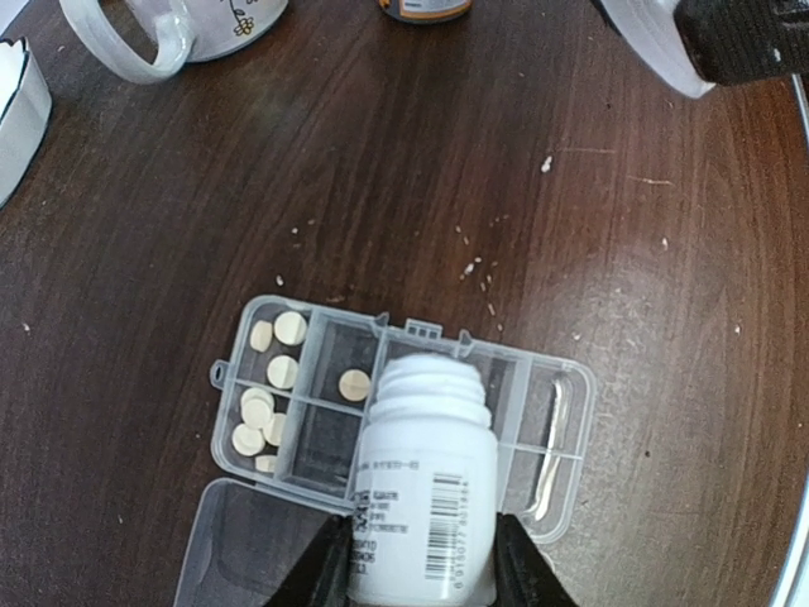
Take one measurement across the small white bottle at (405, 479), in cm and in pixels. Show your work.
Real span ≈ 3.0 cm
Edge pixels: (356, 479), (496, 481)
Span in pixels = √((496 − 356)² + (481 − 479)²) = 140 px
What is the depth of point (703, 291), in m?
0.16
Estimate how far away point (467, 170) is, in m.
0.17
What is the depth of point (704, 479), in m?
0.15
